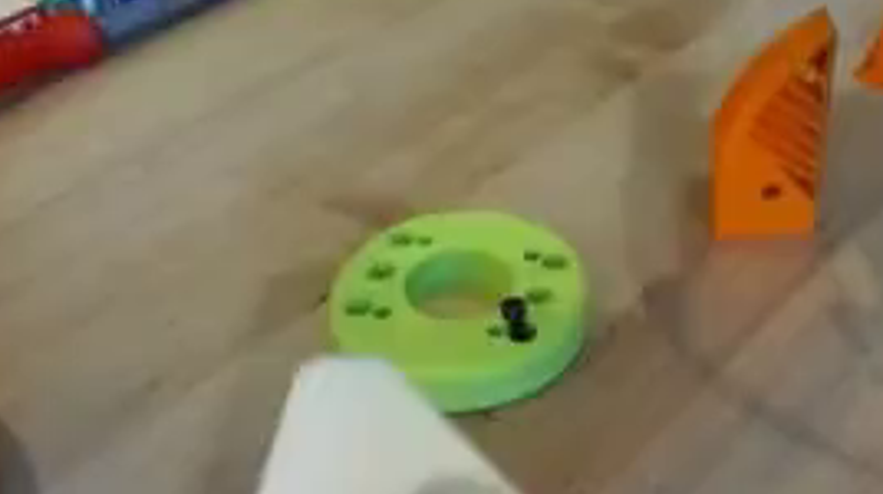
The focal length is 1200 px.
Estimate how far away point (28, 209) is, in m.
0.489
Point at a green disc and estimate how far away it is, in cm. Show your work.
Pixel: (459, 294)
Edges: (331, 312), (584, 312)
Size in the image = 584 - 331 = 253 px
Actual size ≈ 8.6 cm
Depth = focal length · actual size / size in the image = 1200 · 8.6 / 253 = 40.8 cm
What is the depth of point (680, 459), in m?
0.378
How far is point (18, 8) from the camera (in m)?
0.570
